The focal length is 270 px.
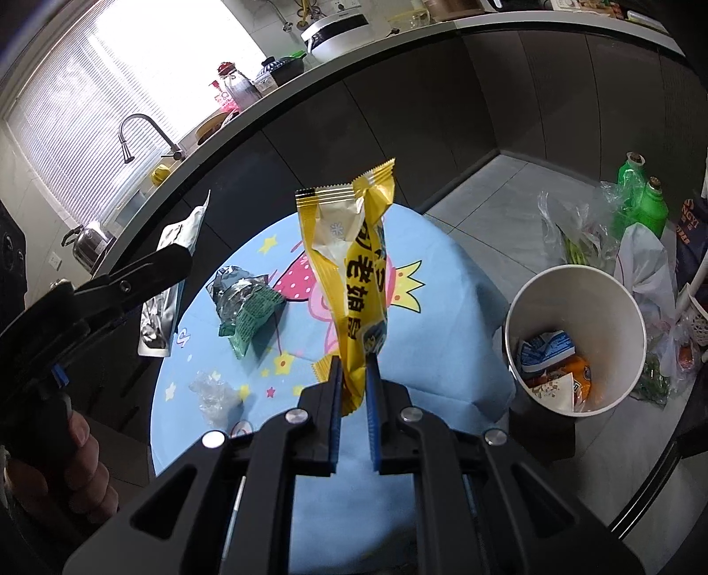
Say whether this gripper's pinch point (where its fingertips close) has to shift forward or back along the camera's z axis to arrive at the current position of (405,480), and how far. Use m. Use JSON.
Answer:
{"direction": "forward", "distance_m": 0.033}

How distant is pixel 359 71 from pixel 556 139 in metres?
0.908

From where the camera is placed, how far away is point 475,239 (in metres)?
0.997

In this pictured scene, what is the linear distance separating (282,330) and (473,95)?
1367 mm

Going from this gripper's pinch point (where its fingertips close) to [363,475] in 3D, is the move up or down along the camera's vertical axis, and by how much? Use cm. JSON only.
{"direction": "down", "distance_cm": 10.4}

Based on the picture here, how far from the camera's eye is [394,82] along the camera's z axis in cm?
80.7

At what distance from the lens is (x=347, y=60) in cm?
69.4

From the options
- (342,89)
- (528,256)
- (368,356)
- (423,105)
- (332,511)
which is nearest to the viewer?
(368,356)

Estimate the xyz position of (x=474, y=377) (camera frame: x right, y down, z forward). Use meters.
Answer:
(0.092, 0.063, 0.188)

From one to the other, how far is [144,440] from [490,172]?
2560mm

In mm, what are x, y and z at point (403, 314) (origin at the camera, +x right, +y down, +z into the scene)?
(45, 19, 251)

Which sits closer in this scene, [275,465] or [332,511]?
[275,465]

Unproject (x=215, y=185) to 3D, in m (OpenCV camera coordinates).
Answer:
(-0.458, -0.356, 0.759)

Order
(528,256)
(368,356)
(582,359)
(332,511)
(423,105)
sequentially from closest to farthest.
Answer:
1. (368,356)
2. (332,511)
3. (582,359)
4. (528,256)
5. (423,105)

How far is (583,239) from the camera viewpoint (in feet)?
2.055

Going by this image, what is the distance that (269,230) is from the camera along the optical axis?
0.520m

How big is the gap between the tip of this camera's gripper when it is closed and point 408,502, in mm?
120

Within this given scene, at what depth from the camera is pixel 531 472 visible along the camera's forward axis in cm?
4.6

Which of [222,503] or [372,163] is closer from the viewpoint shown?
[222,503]

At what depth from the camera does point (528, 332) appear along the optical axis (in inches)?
14.44

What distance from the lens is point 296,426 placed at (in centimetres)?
7.1

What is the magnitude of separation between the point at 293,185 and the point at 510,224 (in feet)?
2.798

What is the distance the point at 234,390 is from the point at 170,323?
18.7 centimetres

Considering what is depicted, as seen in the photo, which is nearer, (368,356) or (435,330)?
(368,356)

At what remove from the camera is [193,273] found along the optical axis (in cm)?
87.2

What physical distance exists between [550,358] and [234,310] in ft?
1.524

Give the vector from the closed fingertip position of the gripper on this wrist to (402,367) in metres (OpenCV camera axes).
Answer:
(0.038, 0.025, 0.091)
